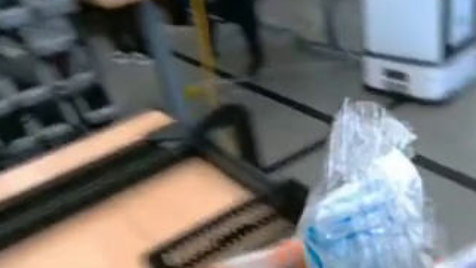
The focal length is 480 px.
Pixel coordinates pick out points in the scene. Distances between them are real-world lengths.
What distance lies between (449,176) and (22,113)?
5.669 ft

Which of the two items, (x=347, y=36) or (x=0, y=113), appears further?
(x=347, y=36)

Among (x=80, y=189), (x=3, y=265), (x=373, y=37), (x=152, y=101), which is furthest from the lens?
(x=152, y=101)

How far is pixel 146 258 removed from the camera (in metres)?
0.389

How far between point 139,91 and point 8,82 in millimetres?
1011

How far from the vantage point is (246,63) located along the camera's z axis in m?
3.263

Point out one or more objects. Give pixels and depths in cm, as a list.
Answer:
- wrapped blue toothbrush (367, 237): 7.9 cm

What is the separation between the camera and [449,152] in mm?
1947

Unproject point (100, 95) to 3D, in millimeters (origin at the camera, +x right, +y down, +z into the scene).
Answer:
(-575, -158, 2223)

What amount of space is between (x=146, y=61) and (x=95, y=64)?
1245mm

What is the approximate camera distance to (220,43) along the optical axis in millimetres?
3540

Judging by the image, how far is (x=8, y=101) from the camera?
202.3cm

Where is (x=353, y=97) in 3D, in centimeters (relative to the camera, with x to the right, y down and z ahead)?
(63.3, -19.9, 255.2)

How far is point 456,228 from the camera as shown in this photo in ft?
5.037

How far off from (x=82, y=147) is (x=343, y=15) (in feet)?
8.176

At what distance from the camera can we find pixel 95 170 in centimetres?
62.0

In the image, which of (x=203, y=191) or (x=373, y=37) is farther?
(x=373, y=37)

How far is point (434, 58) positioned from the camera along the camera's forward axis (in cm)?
223.8
